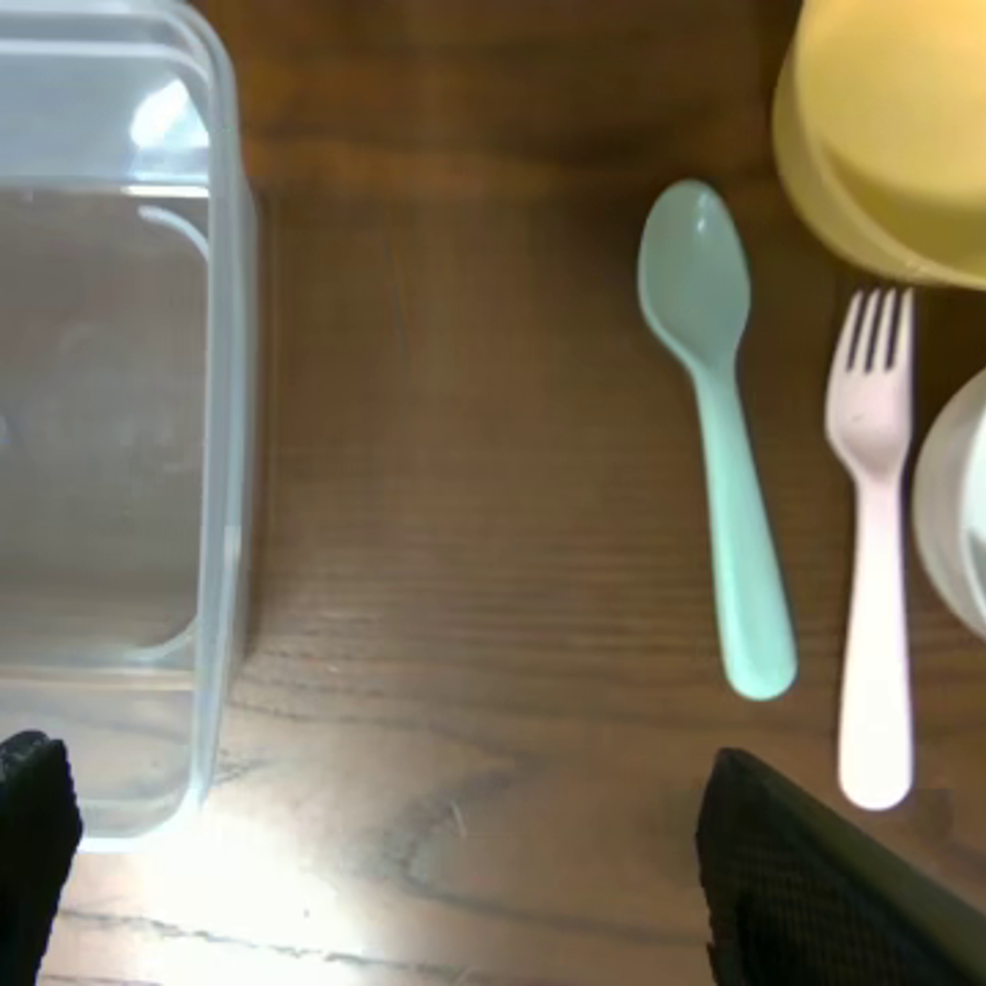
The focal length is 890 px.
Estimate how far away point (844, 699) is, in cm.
27.8
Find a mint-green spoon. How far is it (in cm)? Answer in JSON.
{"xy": [691, 247], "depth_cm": 27.0}
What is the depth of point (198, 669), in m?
0.29
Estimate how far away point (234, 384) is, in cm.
28.6
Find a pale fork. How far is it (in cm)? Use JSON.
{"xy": [872, 354], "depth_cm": 27.4}
